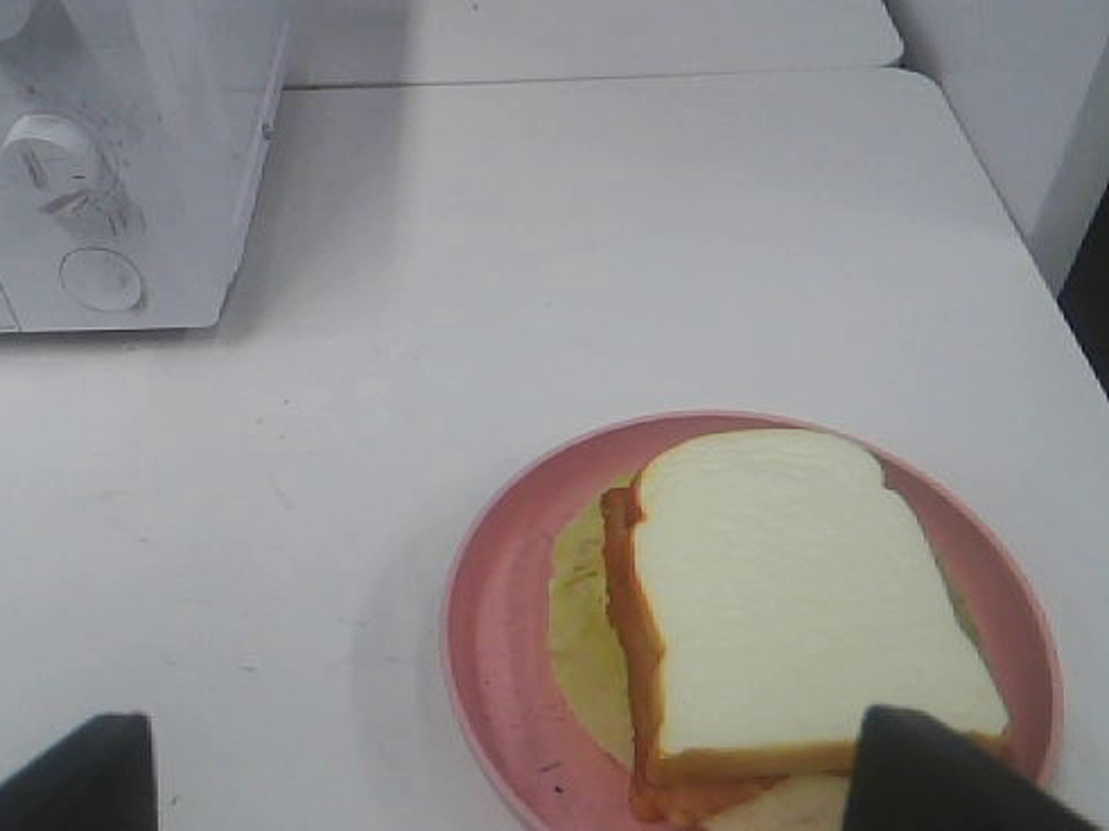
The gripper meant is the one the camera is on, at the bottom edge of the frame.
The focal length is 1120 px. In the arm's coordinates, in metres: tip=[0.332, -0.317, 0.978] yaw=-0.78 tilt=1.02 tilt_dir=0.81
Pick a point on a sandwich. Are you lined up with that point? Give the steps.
Sandwich: at (798, 622)
Where the gripper would land, going straight down: below the image
Gap right in the image: about 0.096 m
Gap up in the image: about 0.141 m
Image right, in the arm's axes = (cos(yaw), sin(yaw)) = (cos(-0.78), sin(-0.78)) = (0.711, -0.703)
Image up, in the arm's axes = (-sin(yaw), cos(yaw)) = (0.703, 0.711)
Move = gap right * image right + gap up * image up = 0.096 * (0.711, -0.703) + 0.141 * (0.703, 0.711) = (0.167, 0.033) m
Target = tip + move = (0.332, -0.317) + (0.167, 0.033) = (0.499, -0.284) m
Distance to move = sqrt(0.167^2 + 0.033^2) = 0.170 m
Lined up (within 0.02 m)? 0.170 >= 0.02, so no
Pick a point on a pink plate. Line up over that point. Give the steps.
Pink plate: at (511, 678)
Where the gripper would land, going straight down: below the image
Gap right in the image: about 0.004 m
Gap up in the image: about 0.147 m
Image right, in the arm's axes = (cos(yaw), sin(yaw)) = (cos(-0.78), sin(-0.78)) = (0.711, -0.703)
Image up, in the arm's axes = (-sin(yaw), cos(yaw)) = (0.703, 0.711)
Move = gap right * image right + gap up * image up = 0.004 * (0.711, -0.703) + 0.147 * (0.703, 0.711) = (0.106, 0.102) m
Target = tip + move = (0.332, -0.317) + (0.106, 0.102) = (0.438, -0.215) m
Distance to move = sqrt(0.106^2 + 0.102^2) = 0.147 m
Lined up before moving (within 0.02 m)? 0.147 >= 0.02, so no
